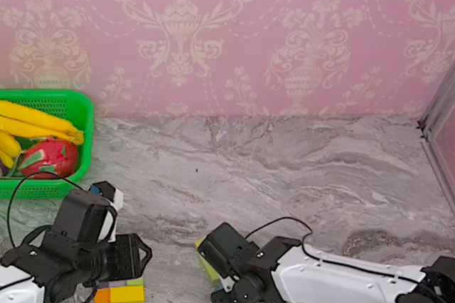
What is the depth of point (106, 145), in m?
1.20
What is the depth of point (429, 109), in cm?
122.4
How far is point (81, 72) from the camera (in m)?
1.15
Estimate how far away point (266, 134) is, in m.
1.22
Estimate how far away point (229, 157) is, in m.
1.17
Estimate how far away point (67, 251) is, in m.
0.66
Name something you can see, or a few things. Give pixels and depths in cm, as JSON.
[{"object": "yellow block", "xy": [124, 295], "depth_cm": 94.5}, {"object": "yellow banana bunch", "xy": [3, 123], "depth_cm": 110.4}, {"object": "green plastic basket", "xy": [76, 108], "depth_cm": 114.7}, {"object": "red dragon fruit toy", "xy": [52, 159], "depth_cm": 105.8}]
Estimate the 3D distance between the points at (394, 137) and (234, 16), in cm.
48.9
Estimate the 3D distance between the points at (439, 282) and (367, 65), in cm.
72.7
